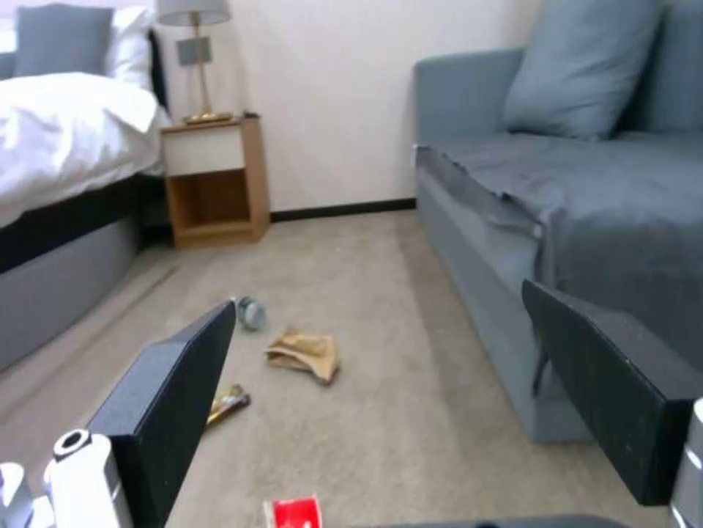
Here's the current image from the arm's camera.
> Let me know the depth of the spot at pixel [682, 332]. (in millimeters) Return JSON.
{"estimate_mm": 459}
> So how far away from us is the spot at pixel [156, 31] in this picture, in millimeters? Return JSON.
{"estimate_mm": 1819}
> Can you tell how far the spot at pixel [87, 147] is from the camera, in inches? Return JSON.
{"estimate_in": 47.1}
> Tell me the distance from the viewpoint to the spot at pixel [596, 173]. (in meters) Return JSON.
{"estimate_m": 0.634}
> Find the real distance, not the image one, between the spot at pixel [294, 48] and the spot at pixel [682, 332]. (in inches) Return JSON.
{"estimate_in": 70.5}
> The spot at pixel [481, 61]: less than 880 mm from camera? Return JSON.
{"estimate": false}
